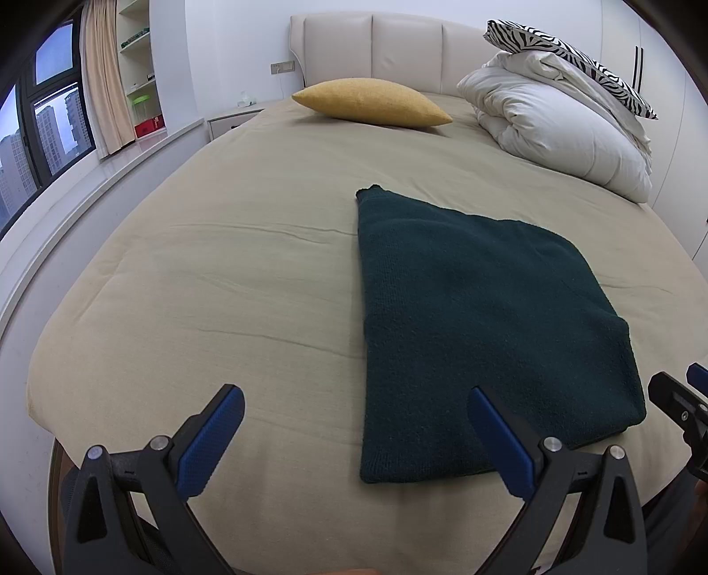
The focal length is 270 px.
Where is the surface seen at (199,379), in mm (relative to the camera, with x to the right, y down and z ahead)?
(-131, 64, 198)

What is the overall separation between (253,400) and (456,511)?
0.17 m

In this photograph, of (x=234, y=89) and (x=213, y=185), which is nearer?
(x=213, y=185)

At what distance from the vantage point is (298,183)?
1.309 ft

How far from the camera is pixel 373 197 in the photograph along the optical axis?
13.07 inches

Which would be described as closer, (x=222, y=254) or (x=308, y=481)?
(x=308, y=481)

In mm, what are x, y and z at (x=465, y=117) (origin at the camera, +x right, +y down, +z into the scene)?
(433, -732, 817)

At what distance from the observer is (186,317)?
237 mm

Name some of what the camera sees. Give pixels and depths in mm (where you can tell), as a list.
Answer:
- dark green knitted garment (478, 327)
- yellow pillow (372, 102): 551 mm
- zebra-print pillow (571, 58)
- window (49, 128)
- beige bed (230, 283): 266 mm

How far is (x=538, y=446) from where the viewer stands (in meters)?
0.06

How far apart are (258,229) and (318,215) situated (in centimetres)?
8.0

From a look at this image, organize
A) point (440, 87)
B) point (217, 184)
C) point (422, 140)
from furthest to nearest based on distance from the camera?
point (440, 87) → point (422, 140) → point (217, 184)

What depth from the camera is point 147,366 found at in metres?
0.20

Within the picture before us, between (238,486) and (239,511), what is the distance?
20 millimetres

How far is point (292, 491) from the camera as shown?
0.15 meters

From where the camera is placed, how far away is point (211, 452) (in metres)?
0.08

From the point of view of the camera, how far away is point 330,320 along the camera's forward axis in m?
0.24

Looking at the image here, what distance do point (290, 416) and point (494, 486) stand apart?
0.16 meters
